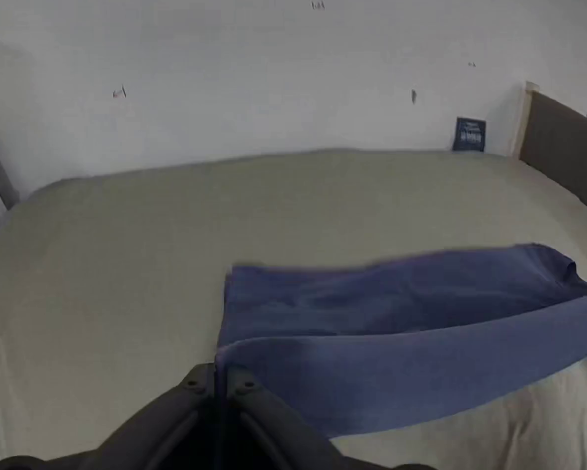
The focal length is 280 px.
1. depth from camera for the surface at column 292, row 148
92 centimetres.
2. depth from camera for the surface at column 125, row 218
56 centimetres.
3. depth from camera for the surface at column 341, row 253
48 centimetres.
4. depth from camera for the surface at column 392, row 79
84 centimetres.
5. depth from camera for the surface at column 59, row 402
22 centimetres.
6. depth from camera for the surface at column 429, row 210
61 centimetres.
